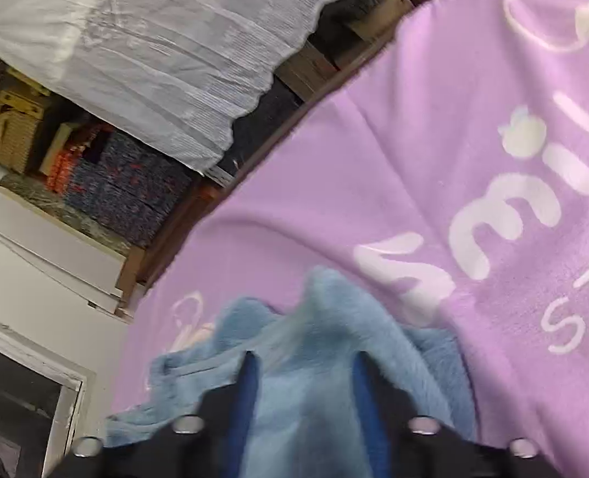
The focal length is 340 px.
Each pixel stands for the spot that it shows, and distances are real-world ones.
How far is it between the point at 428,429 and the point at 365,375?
0.098ft

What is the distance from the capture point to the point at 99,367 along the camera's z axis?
1.147 metres

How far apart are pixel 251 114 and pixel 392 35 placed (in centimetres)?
76.2

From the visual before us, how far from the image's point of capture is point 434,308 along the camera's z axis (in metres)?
0.146

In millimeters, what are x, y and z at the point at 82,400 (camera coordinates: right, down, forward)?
(-865, 617, 1035)

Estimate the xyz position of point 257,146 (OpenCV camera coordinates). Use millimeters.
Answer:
(-132, -336, 1185)

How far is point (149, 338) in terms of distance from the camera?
1.646 feet

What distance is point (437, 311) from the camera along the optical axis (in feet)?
0.473

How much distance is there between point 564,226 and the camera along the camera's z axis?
114 millimetres

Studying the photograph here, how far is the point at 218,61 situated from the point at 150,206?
2.530ft

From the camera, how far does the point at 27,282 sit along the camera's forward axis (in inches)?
42.95

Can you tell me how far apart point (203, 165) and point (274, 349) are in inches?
39.59

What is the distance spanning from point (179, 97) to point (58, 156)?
78.6 centimetres

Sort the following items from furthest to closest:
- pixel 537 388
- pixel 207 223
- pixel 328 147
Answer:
1. pixel 207 223
2. pixel 328 147
3. pixel 537 388

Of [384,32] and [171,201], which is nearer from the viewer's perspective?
[384,32]

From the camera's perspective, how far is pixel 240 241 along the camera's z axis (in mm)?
385

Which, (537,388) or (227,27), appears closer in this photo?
(537,388)

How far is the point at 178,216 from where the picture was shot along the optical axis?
129.5 centimetres

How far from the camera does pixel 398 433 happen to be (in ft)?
0.226

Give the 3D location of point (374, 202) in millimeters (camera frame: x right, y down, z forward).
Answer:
(56, -27, 233)

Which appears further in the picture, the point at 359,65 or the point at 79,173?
the point at 79,173

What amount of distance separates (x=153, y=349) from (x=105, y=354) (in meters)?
0.985

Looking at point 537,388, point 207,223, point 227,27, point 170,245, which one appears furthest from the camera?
point 170,245
